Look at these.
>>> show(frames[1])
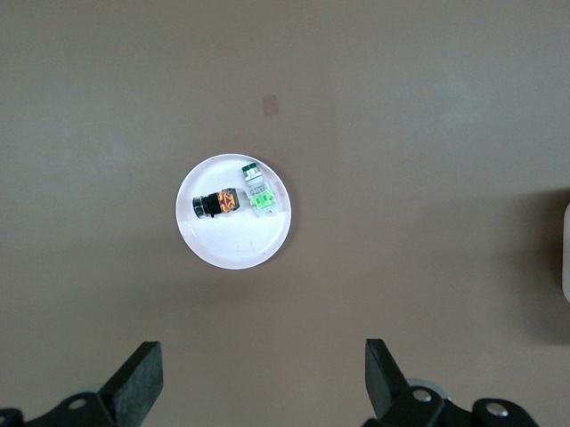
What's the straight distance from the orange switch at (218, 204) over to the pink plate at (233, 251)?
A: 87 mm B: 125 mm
A: 87 mm
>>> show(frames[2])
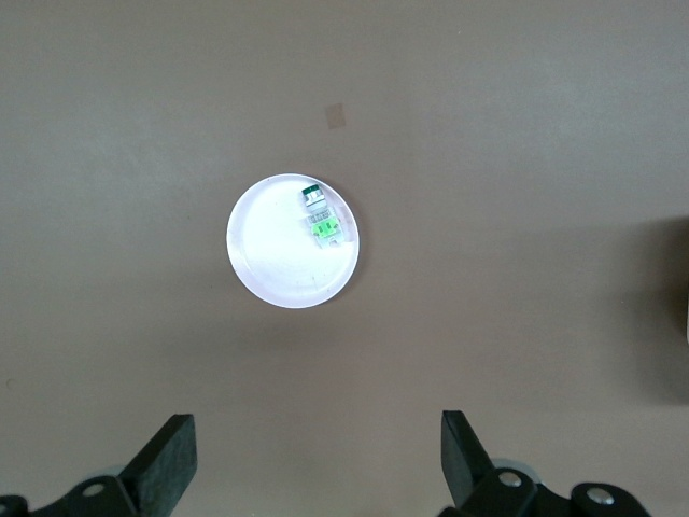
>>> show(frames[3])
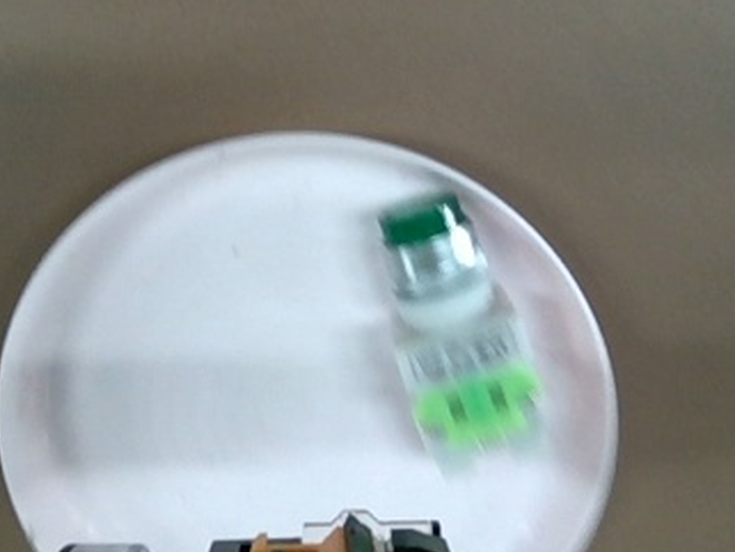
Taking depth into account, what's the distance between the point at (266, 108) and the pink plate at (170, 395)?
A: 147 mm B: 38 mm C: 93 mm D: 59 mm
C: 93 mm
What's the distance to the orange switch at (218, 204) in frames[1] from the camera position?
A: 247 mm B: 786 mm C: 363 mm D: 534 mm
D: 534 mm
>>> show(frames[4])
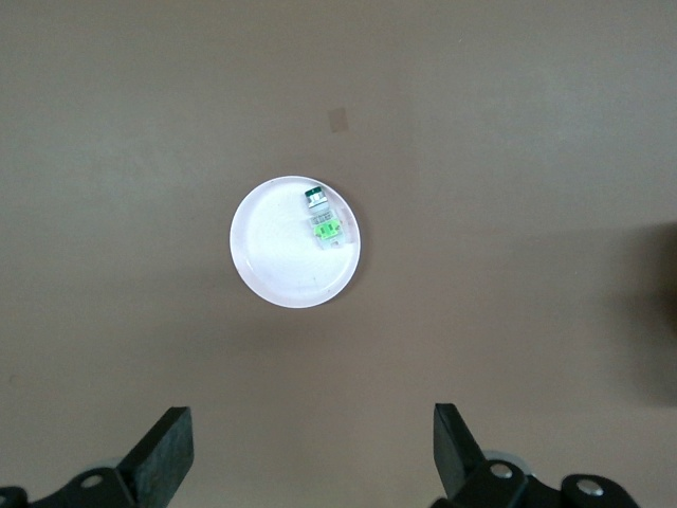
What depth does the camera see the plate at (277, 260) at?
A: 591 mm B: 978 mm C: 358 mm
A: 591 mm
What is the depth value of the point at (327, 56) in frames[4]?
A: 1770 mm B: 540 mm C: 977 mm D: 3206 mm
B: 540 mm
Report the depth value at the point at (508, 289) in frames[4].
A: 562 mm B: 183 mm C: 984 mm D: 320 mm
A: 562 mm
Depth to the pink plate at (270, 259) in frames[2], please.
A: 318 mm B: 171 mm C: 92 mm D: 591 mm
D: 591 mm
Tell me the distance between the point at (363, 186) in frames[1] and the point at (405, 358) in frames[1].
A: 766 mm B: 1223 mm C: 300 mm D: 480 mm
C: 300 mm
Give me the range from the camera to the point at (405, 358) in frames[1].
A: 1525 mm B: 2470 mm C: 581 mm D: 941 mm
C: 581 mm
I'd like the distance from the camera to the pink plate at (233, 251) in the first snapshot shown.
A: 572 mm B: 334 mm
A: 572 mm
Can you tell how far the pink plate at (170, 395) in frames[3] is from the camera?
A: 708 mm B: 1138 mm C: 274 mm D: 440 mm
C: 274 mm
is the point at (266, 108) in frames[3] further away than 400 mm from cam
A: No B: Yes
A: No
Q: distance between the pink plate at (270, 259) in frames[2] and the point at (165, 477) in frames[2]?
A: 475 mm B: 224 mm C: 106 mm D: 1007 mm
A: 475 mm
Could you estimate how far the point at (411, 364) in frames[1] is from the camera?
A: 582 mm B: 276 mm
A: 582 mm
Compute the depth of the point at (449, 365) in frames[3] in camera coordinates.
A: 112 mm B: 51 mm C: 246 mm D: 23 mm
C: 246 mm
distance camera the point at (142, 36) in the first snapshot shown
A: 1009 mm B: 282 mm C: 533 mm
C: 533 mm
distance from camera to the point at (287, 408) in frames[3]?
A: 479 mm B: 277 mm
B: 277 mm
